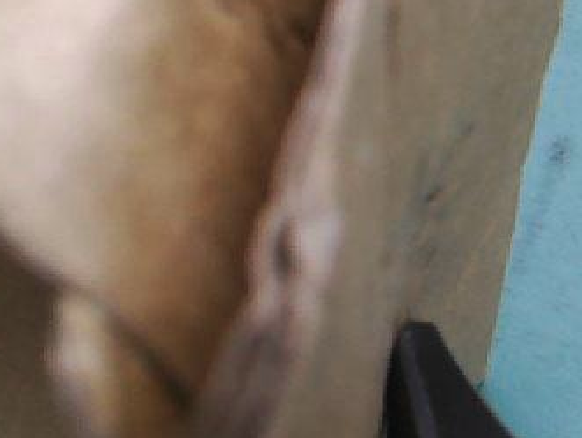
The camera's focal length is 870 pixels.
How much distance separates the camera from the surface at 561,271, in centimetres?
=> 23.4
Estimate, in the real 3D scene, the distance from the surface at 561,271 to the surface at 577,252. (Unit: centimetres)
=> 0.7
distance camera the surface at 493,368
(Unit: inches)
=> 8.9
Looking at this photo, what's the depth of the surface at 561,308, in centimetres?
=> 23.0
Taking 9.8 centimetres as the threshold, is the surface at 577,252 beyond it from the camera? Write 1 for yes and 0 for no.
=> 1
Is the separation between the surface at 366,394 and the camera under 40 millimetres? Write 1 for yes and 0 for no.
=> 0
